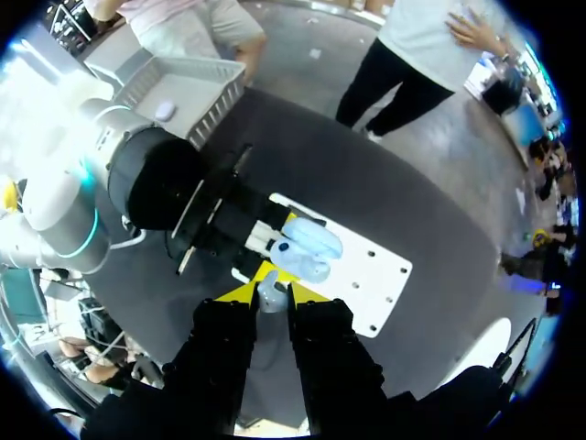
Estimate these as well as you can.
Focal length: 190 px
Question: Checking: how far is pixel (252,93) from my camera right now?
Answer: Depth: 14.0 inches.

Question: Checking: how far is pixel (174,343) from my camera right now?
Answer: Depth: 11.7 inches.

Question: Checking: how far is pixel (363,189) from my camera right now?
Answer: Depth: 12.7 inches.

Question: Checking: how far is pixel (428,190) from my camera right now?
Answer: Depth: 12.4 inches.

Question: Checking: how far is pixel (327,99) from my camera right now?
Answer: Depth: 45.7 inches.

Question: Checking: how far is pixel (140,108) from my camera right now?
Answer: Depth: 14.6 inches.

